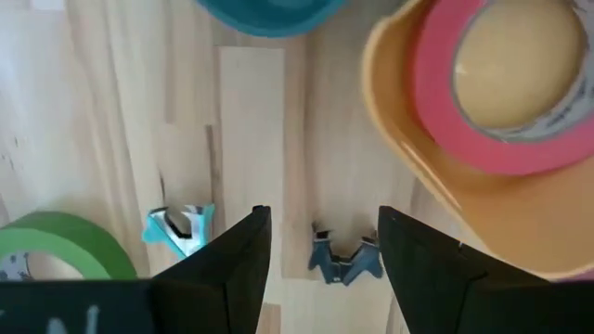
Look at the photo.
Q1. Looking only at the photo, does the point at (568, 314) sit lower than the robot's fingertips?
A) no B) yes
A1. B

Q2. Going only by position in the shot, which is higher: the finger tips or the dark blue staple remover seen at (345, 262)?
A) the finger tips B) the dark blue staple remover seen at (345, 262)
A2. A

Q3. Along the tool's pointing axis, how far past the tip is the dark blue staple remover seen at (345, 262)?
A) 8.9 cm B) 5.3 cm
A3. A

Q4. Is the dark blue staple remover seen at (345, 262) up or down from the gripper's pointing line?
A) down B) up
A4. A

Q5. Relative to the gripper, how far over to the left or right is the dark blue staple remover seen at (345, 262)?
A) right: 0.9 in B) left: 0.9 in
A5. A

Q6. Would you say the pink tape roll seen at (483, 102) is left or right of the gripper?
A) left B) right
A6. B

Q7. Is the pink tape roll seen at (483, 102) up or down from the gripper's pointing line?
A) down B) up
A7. B

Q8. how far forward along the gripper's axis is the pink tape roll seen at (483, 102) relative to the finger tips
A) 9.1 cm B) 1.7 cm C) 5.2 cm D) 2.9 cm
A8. A

